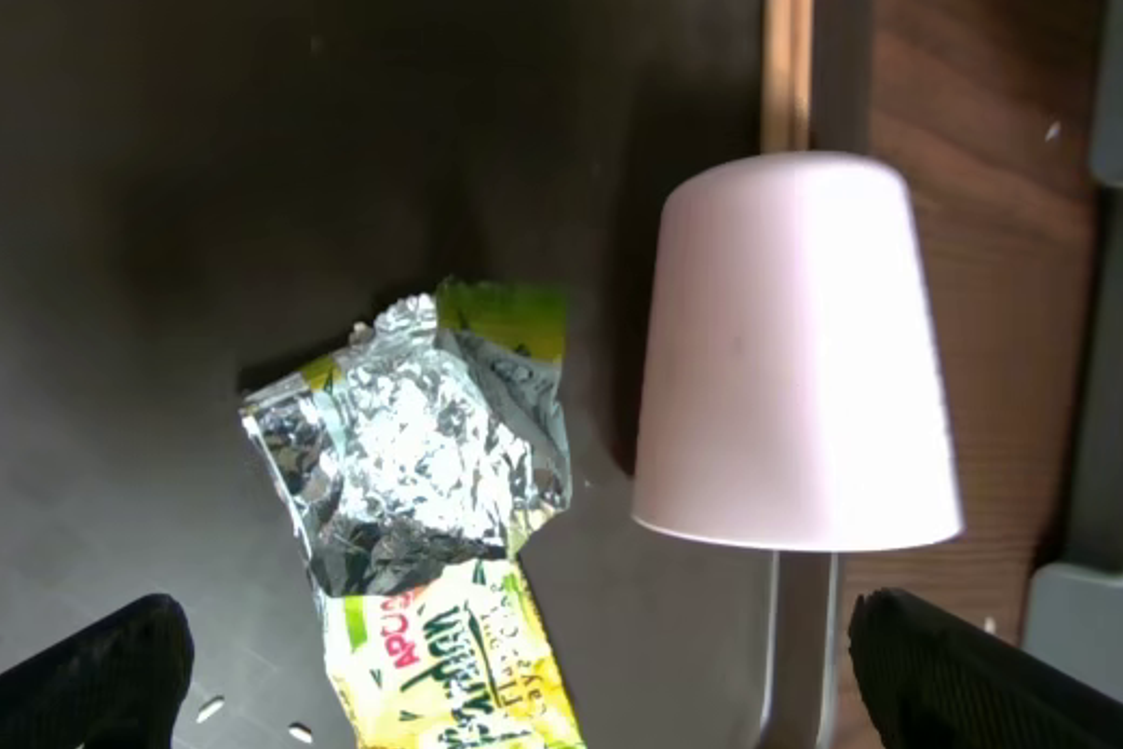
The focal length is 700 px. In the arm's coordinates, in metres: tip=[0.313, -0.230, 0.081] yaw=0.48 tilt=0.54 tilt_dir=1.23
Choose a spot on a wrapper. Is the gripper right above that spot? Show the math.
Wrapper: at (411, 432)
Where the gripper would land: (395, 501)
Gap right in the image: about 0.002 m
Gap up in the image: about 0.016 m
Image right, in the arm's axes = (cos(yaw), sin(yaw)) = (cos(0.48), sin(0.48)) = (0.887, 0.462)
Image up, in the arm's axes = (-sin(yaw), cos(yaw)) = (-0.462, 0.887)
Move = gap right * image right + gap up * image up = 0.002 * (0.887, 0.462) + 0.016 * (-0.462, 0.887) = (-0.006, 0.015) m
Goal = tip + move = (0.313, -0.230) + (-0.006, 0.015) = (0.307, -0.215) m
Length of the move = sqrt((-0.006)^2 + 0.015^2) = 0.016 m
Lined up (within 0.02 m)? 0.016 < 0.02, so yes
